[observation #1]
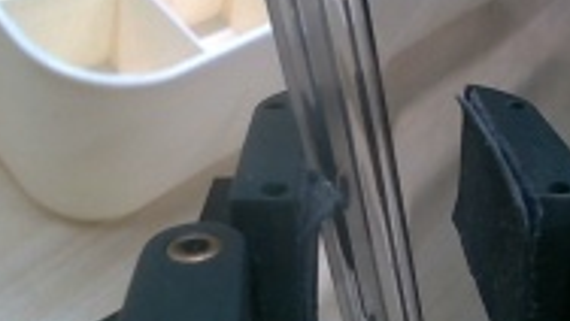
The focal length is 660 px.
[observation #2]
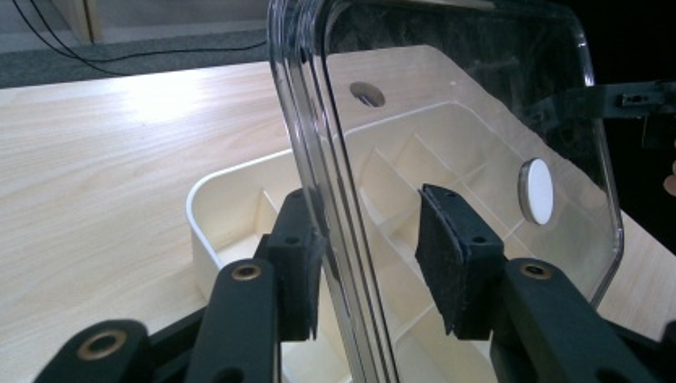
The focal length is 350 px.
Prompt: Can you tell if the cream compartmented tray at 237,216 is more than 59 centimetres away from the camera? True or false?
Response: false

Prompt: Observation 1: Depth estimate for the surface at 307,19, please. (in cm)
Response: 7.9 centimetres

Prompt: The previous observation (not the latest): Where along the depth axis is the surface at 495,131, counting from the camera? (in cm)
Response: 9.3 centimetres

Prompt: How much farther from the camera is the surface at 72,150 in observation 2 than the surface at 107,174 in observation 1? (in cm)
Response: 6.8 centimetres

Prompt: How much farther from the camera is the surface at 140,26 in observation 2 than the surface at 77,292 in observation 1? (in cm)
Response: 116.3 centimetres

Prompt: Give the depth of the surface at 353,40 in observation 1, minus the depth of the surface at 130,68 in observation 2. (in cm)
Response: -116.6 centimetres

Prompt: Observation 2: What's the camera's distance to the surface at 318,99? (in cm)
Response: 7.7 centimetres

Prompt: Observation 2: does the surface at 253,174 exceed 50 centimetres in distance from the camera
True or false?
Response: false

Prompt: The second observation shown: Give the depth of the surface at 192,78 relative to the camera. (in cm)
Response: 35.1 centimetres

